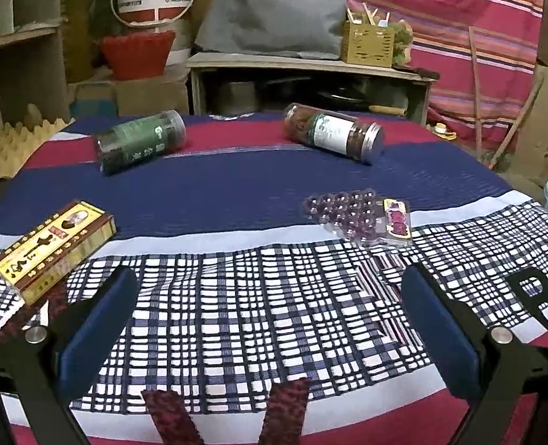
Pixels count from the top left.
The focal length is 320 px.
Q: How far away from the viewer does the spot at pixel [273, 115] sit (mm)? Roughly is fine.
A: 549 millimetres
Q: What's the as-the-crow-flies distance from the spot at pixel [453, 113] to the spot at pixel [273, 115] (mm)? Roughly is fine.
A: 1240 millimetres
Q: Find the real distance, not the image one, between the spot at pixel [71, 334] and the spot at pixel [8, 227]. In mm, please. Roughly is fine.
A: 310 millimetres
